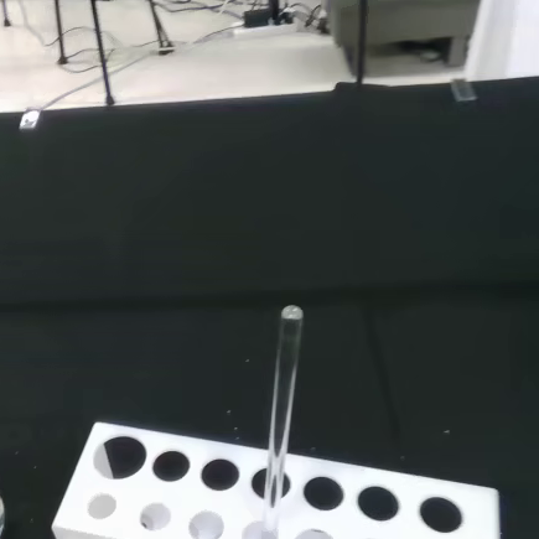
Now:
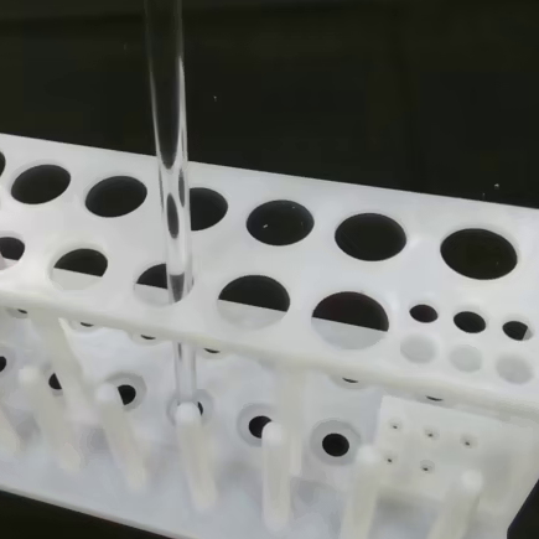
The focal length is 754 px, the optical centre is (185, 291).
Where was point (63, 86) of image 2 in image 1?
[138, 351]
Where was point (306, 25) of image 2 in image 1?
[306, 302]
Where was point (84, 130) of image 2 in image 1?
[159, 387]
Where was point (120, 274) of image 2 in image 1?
[233, 531]
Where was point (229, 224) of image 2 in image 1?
[293, 494]
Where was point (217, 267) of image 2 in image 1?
[289, 524]
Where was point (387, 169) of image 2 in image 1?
[374, 418]
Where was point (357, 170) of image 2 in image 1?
[354, 419]
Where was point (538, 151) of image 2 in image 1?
[473, 404]
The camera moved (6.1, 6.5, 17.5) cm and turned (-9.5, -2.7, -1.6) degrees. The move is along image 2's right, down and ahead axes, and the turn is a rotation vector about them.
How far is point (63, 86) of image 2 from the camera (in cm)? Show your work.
Same point in image 1: (138, 351)
Lens distortion: small
Without the rotation = (138, 351) rotated by (9.5, 2.7, 1.6) degrees = (174, 225)
Parallax in y = 225 − 86 = 139 px
Pixels from centre = 225 − 291 = -66 px
Depth = (focal length × move down − pixels from centre × move ahead) ÷ parallax = (754 × 6.5 − (-66) × 17.5) ÷ 139 = (4901 − (-1155)) ÷ 139 = 6056 ÷ 139 = 43.6 cm
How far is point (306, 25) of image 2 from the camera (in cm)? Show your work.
Same point in image 1: (306, 302)
Lens distortion: small
Without the rotation = (306, 302) rotated by (9.5, 2.7, 1.6) degrees = (346, 180)
Parallax in y = 180 − 25 = 155 px
Pixels from centre = 180 − 291 = -111 px
Depth = (focal length × move down − pixels from centre × move ahead) ÷ parallax = (754 × 6.5 − (-111) × 17.5) ÷ 155 = (4901 − (-1942.5)) ÷ 155 = 6843.5 ÷ 155 = 44.2 cm
